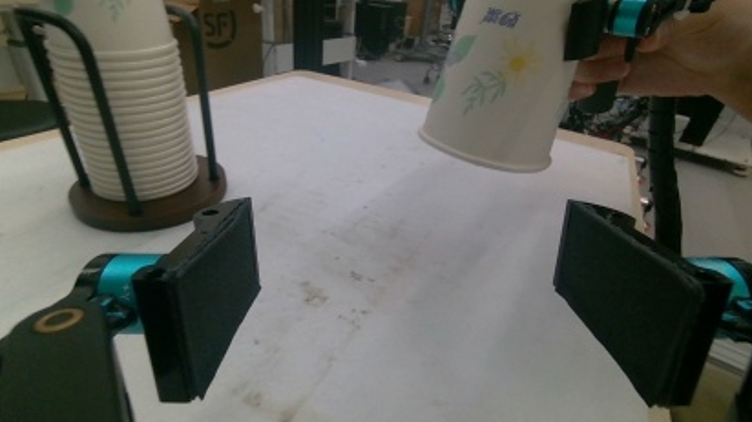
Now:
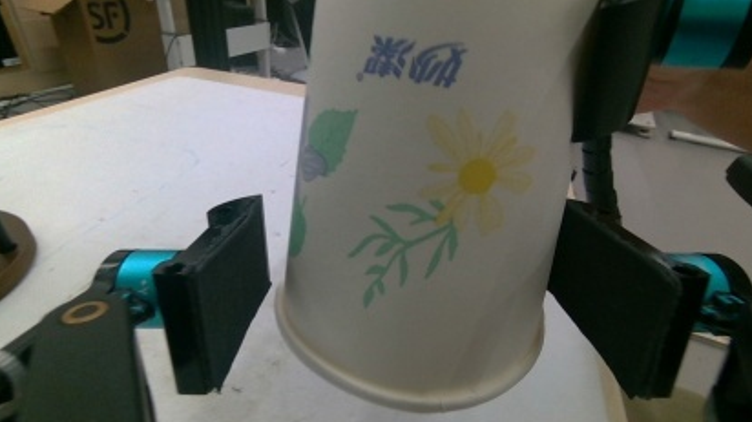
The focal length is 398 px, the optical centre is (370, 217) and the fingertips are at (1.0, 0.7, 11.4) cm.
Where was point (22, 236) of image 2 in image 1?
[221, 172]
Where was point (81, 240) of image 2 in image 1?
[252, 182]
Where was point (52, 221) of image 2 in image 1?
[230, 168]
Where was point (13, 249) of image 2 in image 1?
[218, 179]
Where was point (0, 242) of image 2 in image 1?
[212, 171]
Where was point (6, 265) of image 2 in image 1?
[215, 189]
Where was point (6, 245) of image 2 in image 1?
[214, 175]
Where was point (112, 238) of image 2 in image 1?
[273, 183]
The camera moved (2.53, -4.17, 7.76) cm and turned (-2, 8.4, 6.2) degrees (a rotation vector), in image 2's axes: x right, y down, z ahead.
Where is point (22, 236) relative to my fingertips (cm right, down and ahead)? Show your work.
Same point in image 1: (221, 172)
Lens distortion: small
With the camera's turn undone = (221, 172) rotated by (2, -8.4, -6.2) degrees = (144, 175)
Disparity in x = 144 - 22 = 122 px
Pixels from centre = 144 - 370 = -226 px
Depth = (focal length · move right - pixels from centre · move ahead) / disparity = (398 · 2.53 - (-226) · 7.76) / 122 = (1006.94 - (-1753.76)) / 122 = 2760.7 / 122 = 22.6 cm
Right of the camera ≈ -20.0 cm
Down from the camera ≈ 1.1 cm
From the fingertips = (right, down, depth) - fingertips = (-20.0, 1.1, 22.6) - (1.0, 0.7, 11.4) = (-21.0, 0.4, 11.2) cm
Would closing now pinch that exact spot? no
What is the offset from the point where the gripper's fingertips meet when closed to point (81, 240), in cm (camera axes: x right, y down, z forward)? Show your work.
Same point in image 1: (252, 182)
Lens distortion: small
With the camera's turn undone = (252, 182) rotated by (2, -8.4, -6.2) degrees = (181, 183)
Disparity in x = 181 - 81 = 100 px
Pixels from centre = 181 - 370 = -189 px
Depth = (focal length · move right - pixels from centre · move ahead) / disparity = (398 · 2.53 - (-189) · 7.76) / 100 = (1006.94 - (-1466.64)) / 100 = 2473.58 / 100 = 24.7 cm
Right of the camera ≈ -18.2 cm
Down from the camera ≈ 1.4 cm
From the fingertips = (right, down, depth) - fingertips = (-18.2, 1.4, 24.7) - (1.0, 0.7, 11.4) = (-19.2, 0.7, 13.3) cm
Would closing now pinch that exact spot? no
